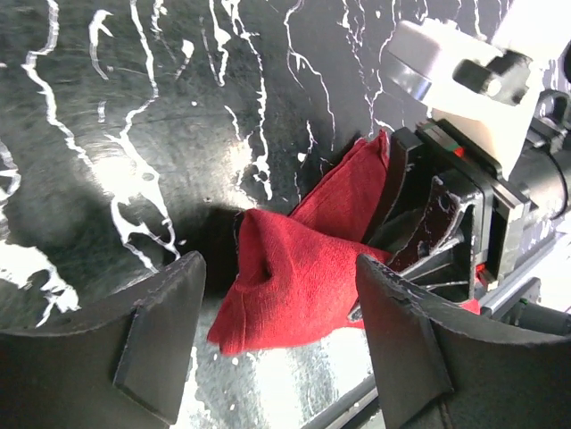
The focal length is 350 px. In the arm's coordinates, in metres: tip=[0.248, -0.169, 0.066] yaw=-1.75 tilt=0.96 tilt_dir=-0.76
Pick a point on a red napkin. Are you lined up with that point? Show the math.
Red napkin: pixel (292, 294)
Where the gripper would land if it went straight down: (235, 248)
Offset right in the picture ~ 0.011 m
Offset up in the picture ~ -0.018 m
Picture right, in the arm's axes = (cos(yaw), sin(yaw)) = (cos(-1.75), sin(-1.75)) = (-0.178, -0.984)
Picture up, in the arm's axes = (-sin(yaw), cos(yaw)) = (0.984, -0.178)
Move = offset right * picture right + offset up * picture up = 0.011 * (-0.178, -0.984) + (-0.018) * (0.984, -0.178) = (-0.020, -0.008) m
Target = tip + move = (0.248, -0.169) + (-0.020, -0.008) = (0.228, -0.177) m
Distance to move = sqrt((-0.020)**2 + (-0.008)**2) = 0.022 m
Lined up (within 0.02 m)? 0.022 >= 0.02, so no
